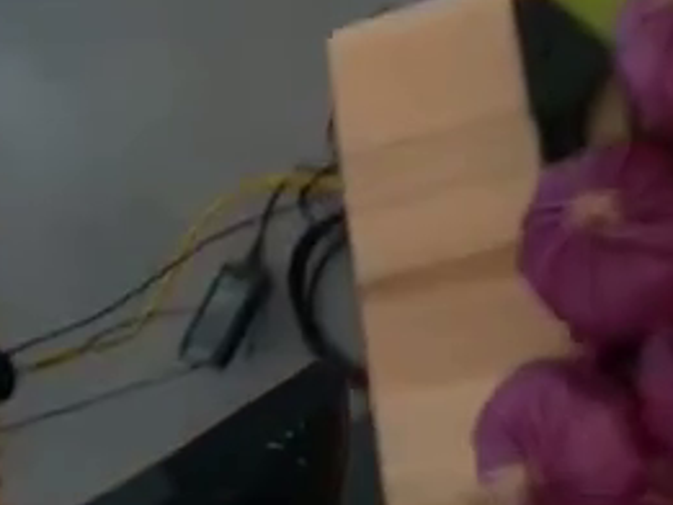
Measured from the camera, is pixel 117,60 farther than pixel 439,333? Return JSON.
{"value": true}

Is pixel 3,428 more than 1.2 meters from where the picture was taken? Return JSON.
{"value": true}

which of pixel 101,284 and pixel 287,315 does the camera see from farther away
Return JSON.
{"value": "pixel 101,284"}

